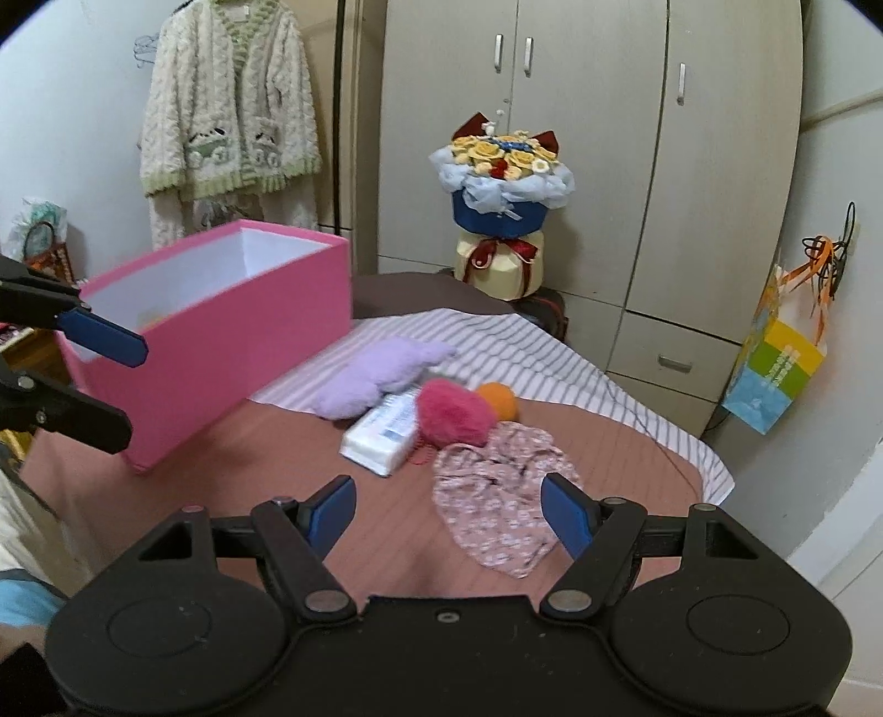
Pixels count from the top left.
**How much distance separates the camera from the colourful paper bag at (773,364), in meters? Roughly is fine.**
0.47 m.

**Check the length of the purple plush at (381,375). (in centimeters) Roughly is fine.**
11 cm.

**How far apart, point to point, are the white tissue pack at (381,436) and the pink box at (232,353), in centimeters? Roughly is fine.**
15 cm.

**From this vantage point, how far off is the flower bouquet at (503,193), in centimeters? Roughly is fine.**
66 cm.

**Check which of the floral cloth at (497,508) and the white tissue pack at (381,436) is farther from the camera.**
The white tissue pack.

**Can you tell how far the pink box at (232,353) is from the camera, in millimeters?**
309 mm.

